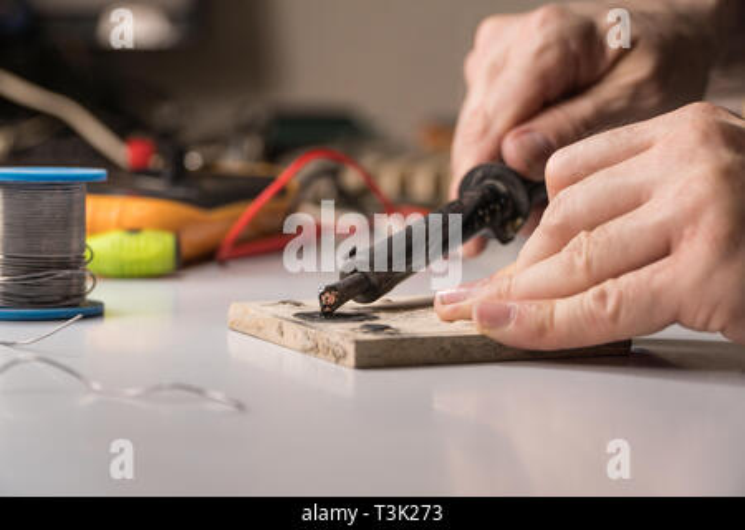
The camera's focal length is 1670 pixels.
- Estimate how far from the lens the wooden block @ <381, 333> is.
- About 50.3 cm
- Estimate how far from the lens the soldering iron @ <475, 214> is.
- About 59.5 cm
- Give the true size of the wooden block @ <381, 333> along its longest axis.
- About 12.0 cm
